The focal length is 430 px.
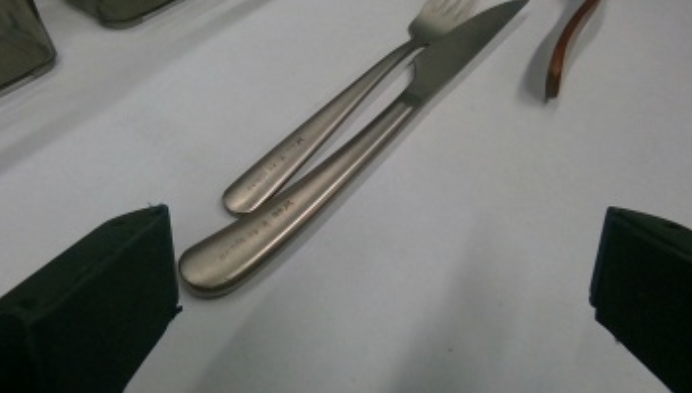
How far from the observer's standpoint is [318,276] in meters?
0.133

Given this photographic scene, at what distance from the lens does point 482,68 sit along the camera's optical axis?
210 millimetres

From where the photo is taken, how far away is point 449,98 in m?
0.192

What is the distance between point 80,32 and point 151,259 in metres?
0.158

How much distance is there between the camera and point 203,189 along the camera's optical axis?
14.5cm

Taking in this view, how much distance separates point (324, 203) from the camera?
0.147m

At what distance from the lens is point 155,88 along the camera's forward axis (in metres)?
0.171

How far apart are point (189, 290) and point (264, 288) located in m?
0.021

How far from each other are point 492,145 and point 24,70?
0.604 feet

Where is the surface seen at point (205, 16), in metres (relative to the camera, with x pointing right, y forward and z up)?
(-0.067, 0.203, 0.085)

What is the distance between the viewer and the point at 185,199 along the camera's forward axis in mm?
142

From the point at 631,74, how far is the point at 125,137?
244mm

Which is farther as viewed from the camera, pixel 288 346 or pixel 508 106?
pixel 508 106

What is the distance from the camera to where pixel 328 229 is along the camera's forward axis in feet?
0.470

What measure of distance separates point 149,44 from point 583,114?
199mm

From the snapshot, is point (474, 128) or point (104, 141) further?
point (474, 128)

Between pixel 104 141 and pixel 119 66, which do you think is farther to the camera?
pixel 119 66

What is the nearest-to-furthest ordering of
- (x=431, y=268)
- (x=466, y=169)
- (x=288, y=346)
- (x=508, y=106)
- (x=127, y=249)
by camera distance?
1. (x=127, y=249)
2. (x=288, y=346)
3. (x=431, y=268)
4. (x=466, y=169)
5. (x=508, y=106)

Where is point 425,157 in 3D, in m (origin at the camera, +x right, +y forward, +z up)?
(0.031, 0.168, 0.015)

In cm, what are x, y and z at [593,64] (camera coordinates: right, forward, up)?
(13.1, 22.6, 7.0)

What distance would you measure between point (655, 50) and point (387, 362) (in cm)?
24.3

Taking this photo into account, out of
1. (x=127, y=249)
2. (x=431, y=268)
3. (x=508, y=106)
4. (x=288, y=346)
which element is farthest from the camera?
(x=508, y=106)

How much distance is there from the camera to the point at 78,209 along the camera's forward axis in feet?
0.442
